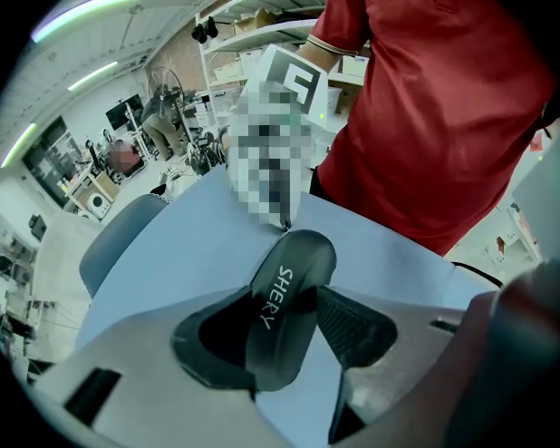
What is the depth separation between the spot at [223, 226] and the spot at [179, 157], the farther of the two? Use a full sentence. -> The depth gap between the spot at [223, 226] and the farther spot at [179, 157] is 1.797 meters.
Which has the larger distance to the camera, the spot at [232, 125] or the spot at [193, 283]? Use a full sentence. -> Of the spot at [232, 125] and the spot at [193, 283], the camera is farther from the spot at [193, 283].
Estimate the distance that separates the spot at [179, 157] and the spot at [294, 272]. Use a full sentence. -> A straight line from the spot at [179, 157] to the spot at [294, 272] would be 2.901 meters long.
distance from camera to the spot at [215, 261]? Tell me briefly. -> The camera depth at the spot at [215, 261] is 0.180 meters.
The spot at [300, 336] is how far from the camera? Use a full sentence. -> The camera is separated from the spot at [300, 336] by 0.098 meters.
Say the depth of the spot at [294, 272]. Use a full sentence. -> From the viewpoint of this photo, the spot at [294, 272] is 0.110 meters away.
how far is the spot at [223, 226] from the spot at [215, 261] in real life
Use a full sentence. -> The distance from the spot at [215, 261] to the spot at [223, 226] is 0.058 meters.
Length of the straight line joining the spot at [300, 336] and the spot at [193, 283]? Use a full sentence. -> The distance separating the spot at [300, 336] and the spot at [193, 283] is roughly 0.150 meters.
